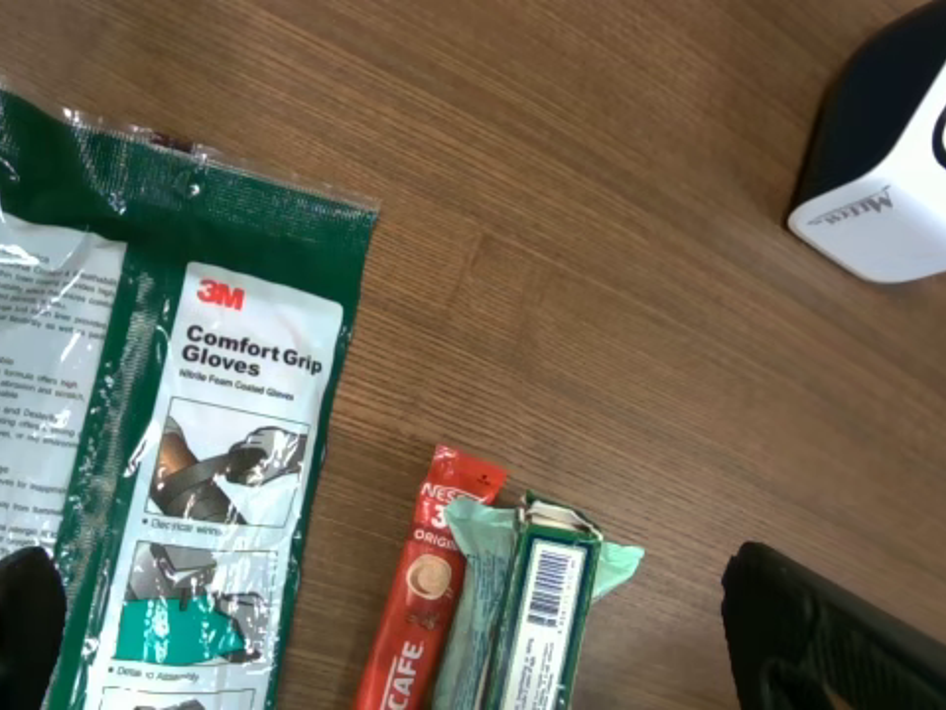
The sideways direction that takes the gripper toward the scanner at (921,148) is right.
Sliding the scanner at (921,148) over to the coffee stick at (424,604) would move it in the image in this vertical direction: down.
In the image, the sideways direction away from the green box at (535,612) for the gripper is left.
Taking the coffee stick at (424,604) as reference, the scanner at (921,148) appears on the right side in the photo.
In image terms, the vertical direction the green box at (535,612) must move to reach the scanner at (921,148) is up.
